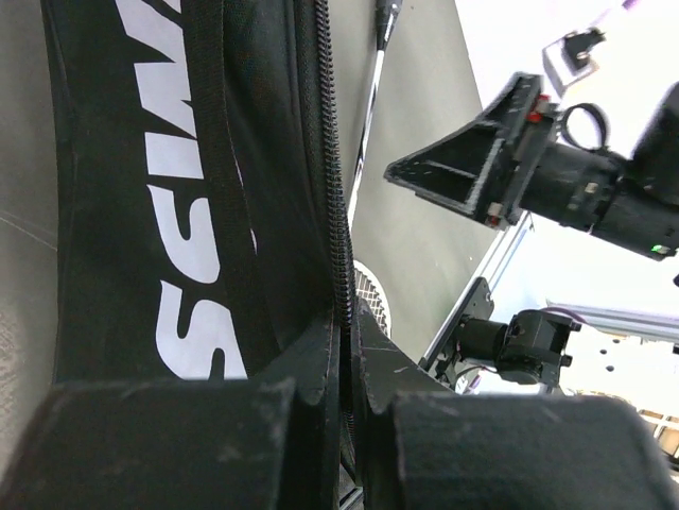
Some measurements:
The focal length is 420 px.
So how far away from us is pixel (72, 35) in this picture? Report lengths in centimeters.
roughly 23.6 centimeters

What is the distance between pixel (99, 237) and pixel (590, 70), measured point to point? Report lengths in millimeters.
roughly 359 millimeters

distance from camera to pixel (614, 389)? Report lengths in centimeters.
roughly 44.0 centimeters

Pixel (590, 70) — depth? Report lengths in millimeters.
roughly 302 millimeters

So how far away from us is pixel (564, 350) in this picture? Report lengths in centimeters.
roughly 48.0 centimeters

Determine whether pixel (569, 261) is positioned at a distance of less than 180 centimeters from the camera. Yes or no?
yes

